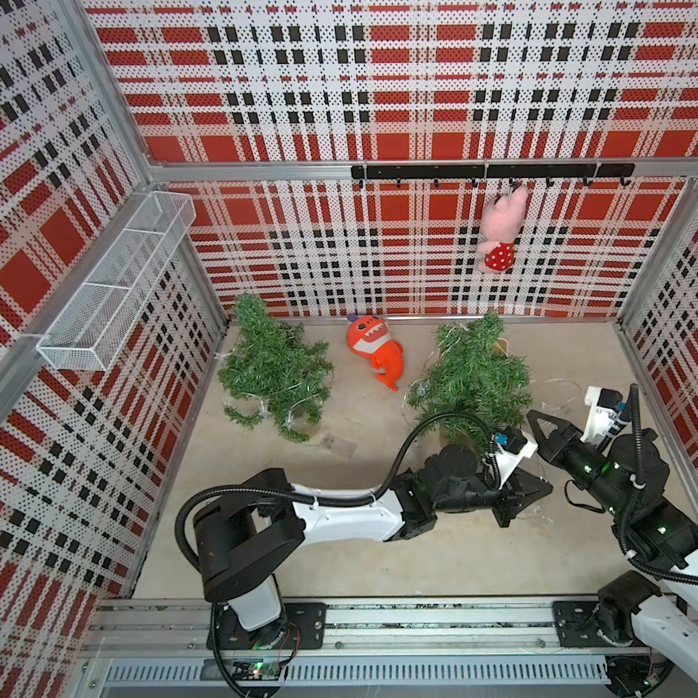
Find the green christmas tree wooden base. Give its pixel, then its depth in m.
(278, 373), 0.776 m
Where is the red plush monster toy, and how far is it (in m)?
(370, 337), 1.088 m
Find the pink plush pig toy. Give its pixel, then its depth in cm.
(502, 219), 94.3 cm
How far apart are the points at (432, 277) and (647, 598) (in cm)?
85.9
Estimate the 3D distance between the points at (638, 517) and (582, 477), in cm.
8.5
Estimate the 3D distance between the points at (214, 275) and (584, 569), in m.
1.122
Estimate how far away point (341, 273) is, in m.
1.178
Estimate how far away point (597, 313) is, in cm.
125.9
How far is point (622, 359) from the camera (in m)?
1.162
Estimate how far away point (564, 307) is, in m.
1.257
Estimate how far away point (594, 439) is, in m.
0.657
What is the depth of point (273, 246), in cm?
109.2
